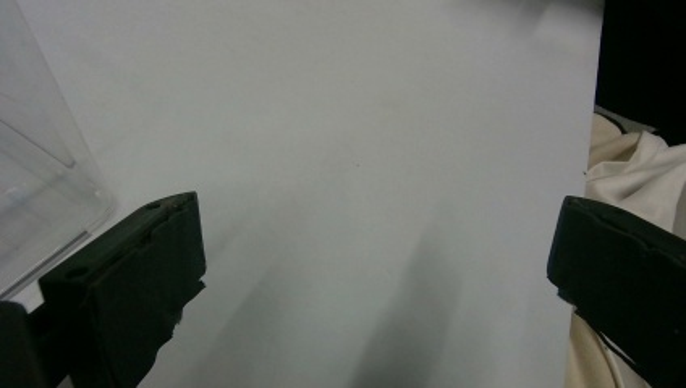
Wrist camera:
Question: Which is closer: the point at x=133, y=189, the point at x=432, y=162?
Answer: point at x=133, y=189

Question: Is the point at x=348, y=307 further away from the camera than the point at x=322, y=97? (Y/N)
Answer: N

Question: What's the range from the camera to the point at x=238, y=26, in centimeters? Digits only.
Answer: 20.8

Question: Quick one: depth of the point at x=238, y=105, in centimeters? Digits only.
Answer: 17.2

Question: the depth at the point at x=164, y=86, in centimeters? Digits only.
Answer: 16.8

